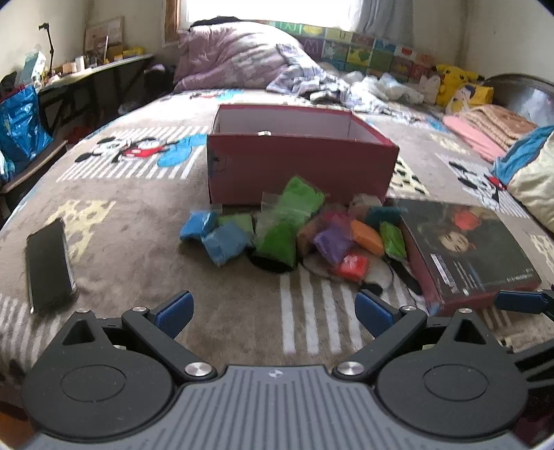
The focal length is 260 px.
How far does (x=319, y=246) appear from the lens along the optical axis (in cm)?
29.7

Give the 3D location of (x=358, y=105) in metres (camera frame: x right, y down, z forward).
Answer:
(0.369, -0.550, 1.000)

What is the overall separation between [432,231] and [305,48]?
1.662 metres

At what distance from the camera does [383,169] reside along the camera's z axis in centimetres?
36.2

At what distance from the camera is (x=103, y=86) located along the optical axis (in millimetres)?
1501

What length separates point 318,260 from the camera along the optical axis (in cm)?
31.2

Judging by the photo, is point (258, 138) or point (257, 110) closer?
point (258, 138)

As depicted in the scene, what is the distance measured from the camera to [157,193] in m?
0.396

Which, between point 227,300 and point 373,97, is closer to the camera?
point 227,300

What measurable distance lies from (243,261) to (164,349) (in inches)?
9.28

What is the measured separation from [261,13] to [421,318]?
1.951 m

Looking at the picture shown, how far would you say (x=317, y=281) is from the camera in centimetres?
29.0

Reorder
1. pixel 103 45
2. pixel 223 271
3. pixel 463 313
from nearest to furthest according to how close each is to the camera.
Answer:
pixel 463 313, pixel 223 271, pixel 103 45

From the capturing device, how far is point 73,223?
12.63 inches

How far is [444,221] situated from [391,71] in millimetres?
1728

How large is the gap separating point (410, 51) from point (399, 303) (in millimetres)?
1936

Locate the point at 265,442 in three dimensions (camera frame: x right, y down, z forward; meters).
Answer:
(-0.002, 0.041, 0.038)

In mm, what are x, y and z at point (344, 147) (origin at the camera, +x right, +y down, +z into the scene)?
(95, -113, 334)

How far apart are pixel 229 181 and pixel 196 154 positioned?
21.6cm

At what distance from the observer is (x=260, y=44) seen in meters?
1.088

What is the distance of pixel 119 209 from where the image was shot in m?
0.357

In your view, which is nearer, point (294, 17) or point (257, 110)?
point (257, 110)

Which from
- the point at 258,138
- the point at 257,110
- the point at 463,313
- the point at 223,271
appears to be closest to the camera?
the point at 463,313
